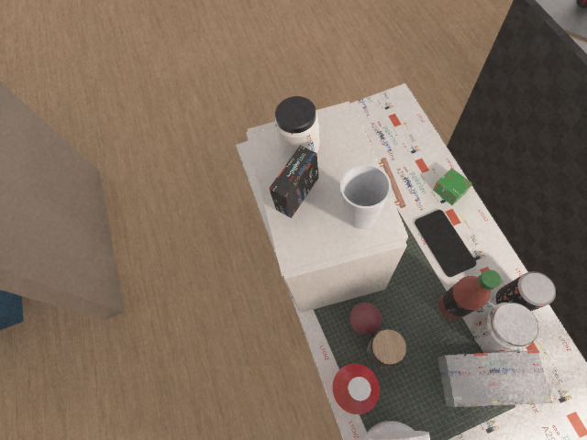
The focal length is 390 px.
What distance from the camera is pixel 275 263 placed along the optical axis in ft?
5.61

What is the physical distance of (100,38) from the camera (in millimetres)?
2405

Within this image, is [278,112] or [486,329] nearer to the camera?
[278,112]

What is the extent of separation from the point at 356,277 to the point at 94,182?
163.0cm

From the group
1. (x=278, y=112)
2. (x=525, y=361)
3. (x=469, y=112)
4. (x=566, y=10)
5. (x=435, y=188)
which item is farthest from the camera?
(x=566, y=10)

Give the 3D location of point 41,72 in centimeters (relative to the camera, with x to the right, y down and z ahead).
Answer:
(-151.6, -88.6, 233.6)

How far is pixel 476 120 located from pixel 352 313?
88.1 centimetres

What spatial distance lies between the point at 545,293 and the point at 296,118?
1.840 ft

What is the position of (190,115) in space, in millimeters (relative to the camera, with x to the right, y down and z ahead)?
(-556, -566, 2091)

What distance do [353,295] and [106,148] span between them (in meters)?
1.74

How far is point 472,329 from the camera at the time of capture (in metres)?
0.81

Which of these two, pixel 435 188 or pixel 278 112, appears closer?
pixel 278 112

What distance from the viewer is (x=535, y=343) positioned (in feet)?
2.62

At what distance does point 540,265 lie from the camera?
126.0 centimetres

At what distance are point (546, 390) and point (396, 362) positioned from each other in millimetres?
278

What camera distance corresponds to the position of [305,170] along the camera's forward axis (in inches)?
23.19

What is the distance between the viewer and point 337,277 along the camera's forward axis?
2.205 feet

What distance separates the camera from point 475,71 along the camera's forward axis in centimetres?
201.1

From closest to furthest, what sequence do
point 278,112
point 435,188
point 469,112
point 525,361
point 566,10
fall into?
point 278,112 → point 525,361 → point 435,188 → point 469,112 → point 566,10

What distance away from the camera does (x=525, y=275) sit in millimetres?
738

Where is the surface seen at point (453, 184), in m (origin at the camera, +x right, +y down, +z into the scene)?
(0.375, -0.083, 0.910)

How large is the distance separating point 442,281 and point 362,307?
20.5cm

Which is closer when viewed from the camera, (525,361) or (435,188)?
(525,361)
